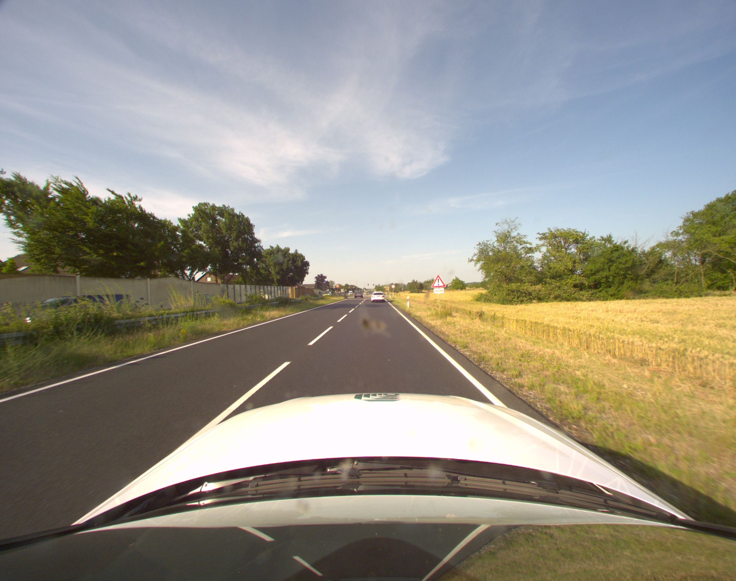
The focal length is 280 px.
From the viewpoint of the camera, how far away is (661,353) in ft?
22.2

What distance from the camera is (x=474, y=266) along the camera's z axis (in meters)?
27.8

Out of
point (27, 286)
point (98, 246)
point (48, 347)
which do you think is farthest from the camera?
point (98, 246)

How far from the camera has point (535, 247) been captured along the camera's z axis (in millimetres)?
26275

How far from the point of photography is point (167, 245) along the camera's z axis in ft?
95.5

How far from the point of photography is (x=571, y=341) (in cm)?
966

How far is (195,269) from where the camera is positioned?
36602 millimetres

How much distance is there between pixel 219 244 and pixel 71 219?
804 inches

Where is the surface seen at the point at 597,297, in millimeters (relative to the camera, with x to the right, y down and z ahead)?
(21100, 817, 25912)

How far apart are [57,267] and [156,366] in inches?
1154

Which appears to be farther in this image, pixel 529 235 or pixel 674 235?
pixel 674 235

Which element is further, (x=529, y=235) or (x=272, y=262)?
(x=272, y=262)

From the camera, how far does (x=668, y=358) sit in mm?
6781

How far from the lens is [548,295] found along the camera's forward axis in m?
24.9

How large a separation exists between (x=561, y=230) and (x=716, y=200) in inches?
1354

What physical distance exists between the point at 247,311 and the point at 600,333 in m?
17.1

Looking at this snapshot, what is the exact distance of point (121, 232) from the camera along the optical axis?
25673mm

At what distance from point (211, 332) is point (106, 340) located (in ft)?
11.3

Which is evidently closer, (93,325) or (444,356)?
(444,356)

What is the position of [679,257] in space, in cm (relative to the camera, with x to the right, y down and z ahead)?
(3579, -368, 3222)

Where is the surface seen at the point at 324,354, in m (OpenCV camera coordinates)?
(-1.20, 1.59, 6.71)

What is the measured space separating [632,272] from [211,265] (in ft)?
178

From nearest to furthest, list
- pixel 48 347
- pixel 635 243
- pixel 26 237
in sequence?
1. pixel 48 347
2. pixel 26 237
3. pixel 635 243
